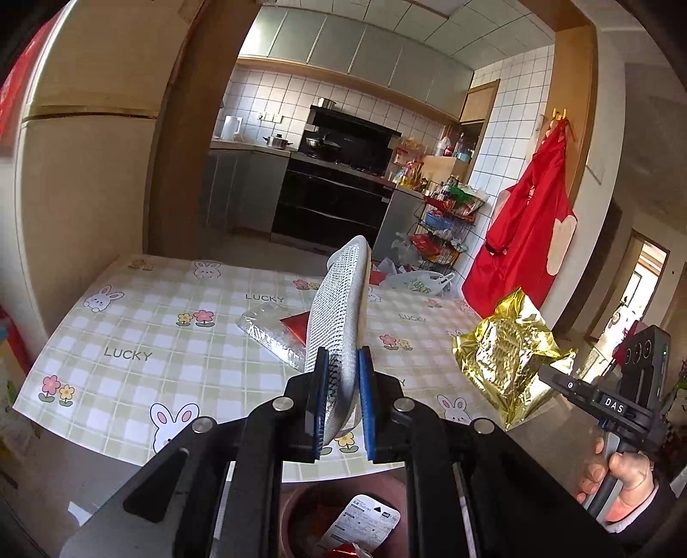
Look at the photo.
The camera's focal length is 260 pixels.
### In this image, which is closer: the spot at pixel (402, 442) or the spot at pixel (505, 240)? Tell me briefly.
The spot at pixel (402, 442), it seems.

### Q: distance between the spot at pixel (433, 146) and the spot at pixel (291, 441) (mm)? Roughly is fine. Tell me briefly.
They're about 2997 millimeters apart.

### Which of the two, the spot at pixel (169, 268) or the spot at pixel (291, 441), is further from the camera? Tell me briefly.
The spot at pixel (169, 268) is farther.

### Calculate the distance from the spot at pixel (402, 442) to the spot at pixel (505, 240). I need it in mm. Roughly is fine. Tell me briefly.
~1176 millimeters

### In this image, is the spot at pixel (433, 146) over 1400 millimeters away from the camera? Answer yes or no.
Yes.

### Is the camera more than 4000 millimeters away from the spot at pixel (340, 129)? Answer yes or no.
No.

